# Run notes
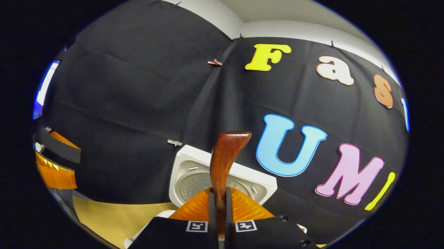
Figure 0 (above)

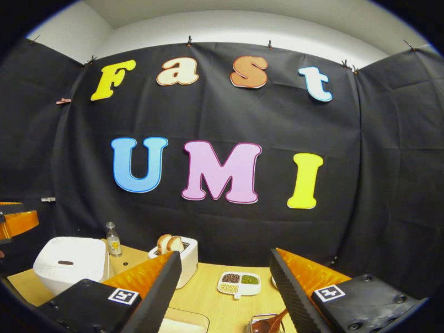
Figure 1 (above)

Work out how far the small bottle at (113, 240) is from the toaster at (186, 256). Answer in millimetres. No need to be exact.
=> 381
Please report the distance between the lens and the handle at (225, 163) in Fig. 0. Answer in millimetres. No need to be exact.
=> 104
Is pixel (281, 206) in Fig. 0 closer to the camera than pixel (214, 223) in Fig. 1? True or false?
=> true
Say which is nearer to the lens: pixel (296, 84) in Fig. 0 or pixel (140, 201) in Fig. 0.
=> pixel (296, 84) in Fig. 0
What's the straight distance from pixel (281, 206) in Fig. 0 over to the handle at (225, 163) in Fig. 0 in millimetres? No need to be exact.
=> 636
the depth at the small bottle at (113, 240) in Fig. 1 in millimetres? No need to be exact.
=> 626
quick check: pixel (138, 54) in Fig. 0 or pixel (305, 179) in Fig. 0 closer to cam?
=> pixel (305, 179) in Fig. 0
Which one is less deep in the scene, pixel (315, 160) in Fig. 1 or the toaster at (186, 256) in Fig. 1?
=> toaster at (186, 256) in Fig. 1
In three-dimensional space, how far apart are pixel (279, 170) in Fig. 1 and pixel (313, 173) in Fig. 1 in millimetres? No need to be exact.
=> 189
